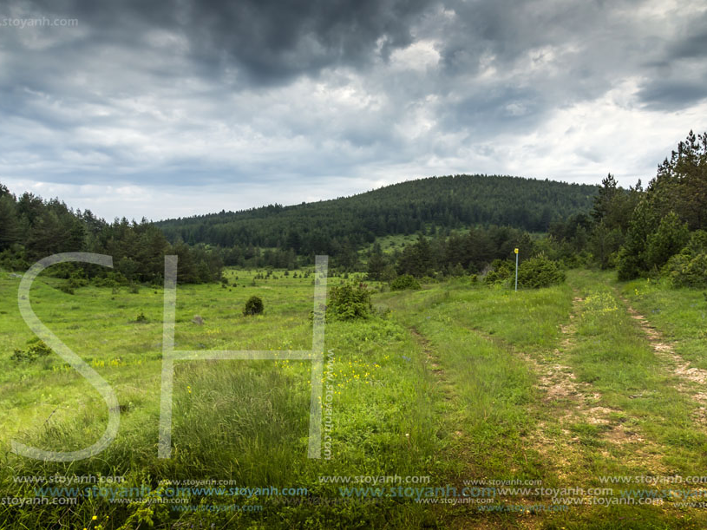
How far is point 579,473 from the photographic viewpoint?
4331 mm

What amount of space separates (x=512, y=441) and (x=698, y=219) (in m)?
44.7

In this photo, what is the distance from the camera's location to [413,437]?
16.8 ft

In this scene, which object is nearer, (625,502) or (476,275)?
(625,502)

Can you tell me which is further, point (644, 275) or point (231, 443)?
point (644, 275)

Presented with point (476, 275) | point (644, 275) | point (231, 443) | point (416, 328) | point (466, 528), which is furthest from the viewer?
point (476, 275)

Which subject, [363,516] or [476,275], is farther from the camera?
[476,275]

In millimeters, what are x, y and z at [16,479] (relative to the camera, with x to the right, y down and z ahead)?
(-3428, 2183, 3599)

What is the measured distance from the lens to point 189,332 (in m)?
23.2

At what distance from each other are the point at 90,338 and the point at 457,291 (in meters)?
27.7

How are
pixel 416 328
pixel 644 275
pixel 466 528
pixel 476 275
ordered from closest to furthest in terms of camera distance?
1. pixel 466 528
2. pixel 416 328
3. pixel 644 275
4. pixel 476 275

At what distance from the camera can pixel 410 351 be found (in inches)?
435

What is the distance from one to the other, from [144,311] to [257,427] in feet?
124

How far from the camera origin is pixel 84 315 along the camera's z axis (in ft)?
106

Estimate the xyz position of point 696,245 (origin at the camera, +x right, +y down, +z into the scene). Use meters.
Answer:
(21.70, -1.18, 21.86)

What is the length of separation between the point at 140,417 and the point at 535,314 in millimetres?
14829

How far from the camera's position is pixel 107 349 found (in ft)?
60.2

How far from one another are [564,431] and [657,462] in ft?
4.05

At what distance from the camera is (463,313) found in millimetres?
18266

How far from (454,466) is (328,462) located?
1678mm

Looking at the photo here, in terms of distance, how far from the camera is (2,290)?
1544 inches

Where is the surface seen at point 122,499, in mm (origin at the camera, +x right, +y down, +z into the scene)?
(-2451, 2496, 3750)

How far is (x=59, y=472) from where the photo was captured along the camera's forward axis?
12.9 feet
